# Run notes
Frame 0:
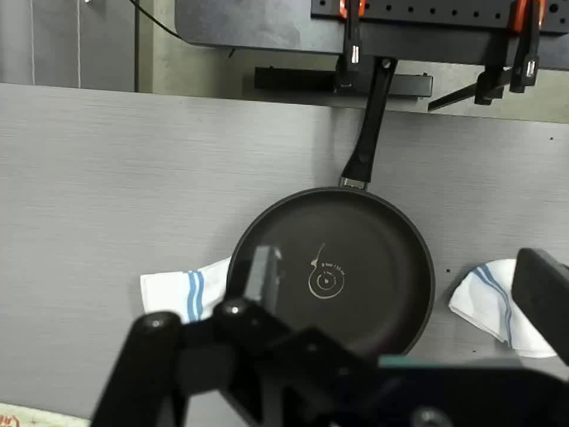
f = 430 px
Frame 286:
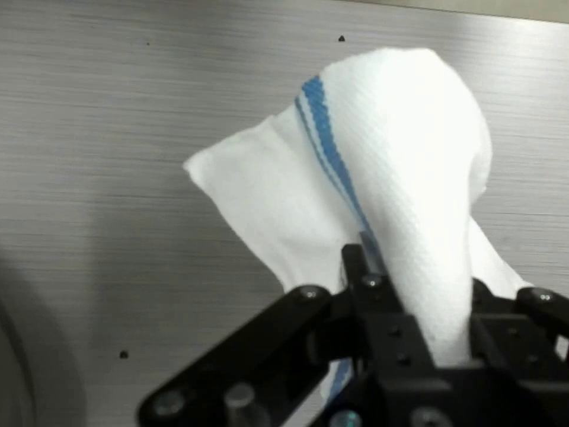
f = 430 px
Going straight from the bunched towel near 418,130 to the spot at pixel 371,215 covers 3 cm.
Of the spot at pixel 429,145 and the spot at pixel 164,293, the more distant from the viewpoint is the spot at pixel 164,293.
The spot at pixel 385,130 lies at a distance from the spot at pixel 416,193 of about 2 cm.
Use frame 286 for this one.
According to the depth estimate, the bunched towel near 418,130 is 13 cm from the camera.
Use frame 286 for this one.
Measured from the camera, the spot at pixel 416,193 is 12 cm away.
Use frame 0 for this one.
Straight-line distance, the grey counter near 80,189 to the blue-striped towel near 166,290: 21 cm.
